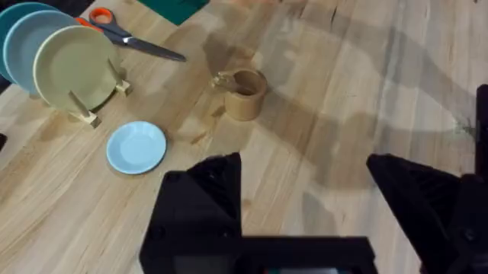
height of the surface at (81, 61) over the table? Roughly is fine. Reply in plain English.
Its height is 3 inches.
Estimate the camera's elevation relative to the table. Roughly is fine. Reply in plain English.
The camera is at 14 inches.
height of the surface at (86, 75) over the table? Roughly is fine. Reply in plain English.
Its height is 2 inches.
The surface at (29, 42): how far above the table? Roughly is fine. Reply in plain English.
It's 4 inches up.
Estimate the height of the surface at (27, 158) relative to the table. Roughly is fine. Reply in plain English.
Its height is 0 inches.
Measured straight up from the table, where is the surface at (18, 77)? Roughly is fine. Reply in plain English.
Its height is 3 inches.
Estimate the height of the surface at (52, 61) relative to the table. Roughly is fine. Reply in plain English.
It's 4 inches up.
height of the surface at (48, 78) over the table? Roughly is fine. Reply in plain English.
It's 3 inches up.
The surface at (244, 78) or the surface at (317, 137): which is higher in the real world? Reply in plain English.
It's the surface at (244, 78).
